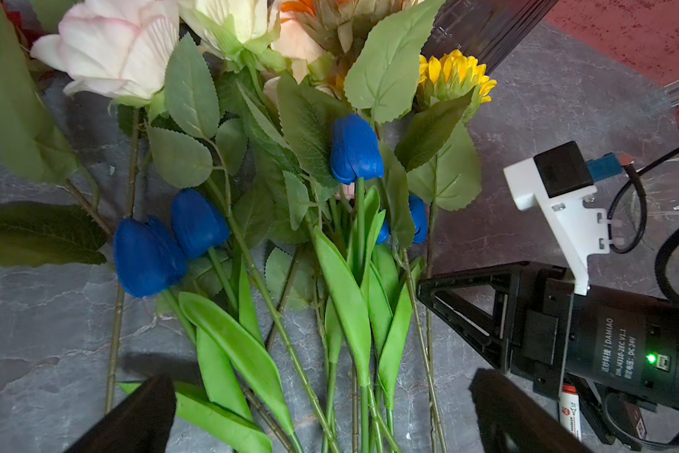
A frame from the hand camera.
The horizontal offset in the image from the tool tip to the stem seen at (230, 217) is 6.5cm left.
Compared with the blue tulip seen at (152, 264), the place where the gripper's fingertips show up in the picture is lower.
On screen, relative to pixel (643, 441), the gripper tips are higher.
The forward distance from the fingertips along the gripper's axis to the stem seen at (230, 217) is 13.0cm.
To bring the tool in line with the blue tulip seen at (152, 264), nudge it left.
